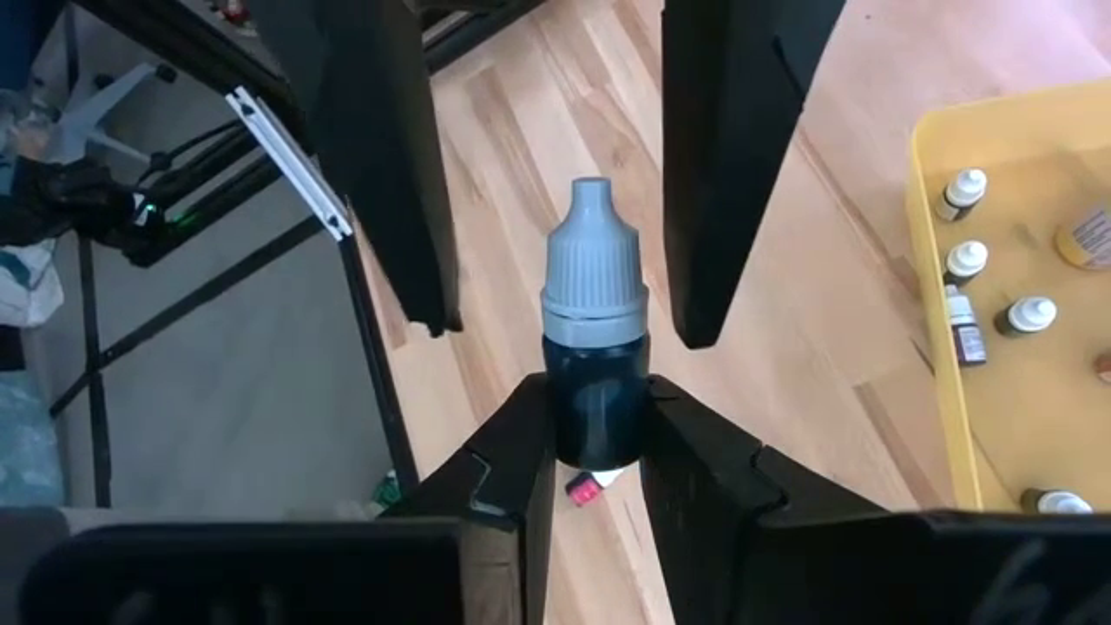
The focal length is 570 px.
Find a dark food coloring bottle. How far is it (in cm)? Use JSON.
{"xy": [596, 292], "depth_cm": 8.5}
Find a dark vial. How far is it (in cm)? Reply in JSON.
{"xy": [596, 375], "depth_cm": 8.8}
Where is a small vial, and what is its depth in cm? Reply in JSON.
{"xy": [966, 190], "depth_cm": 32.4}
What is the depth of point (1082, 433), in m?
0.306
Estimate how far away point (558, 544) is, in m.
0.399
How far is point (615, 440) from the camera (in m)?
0.093
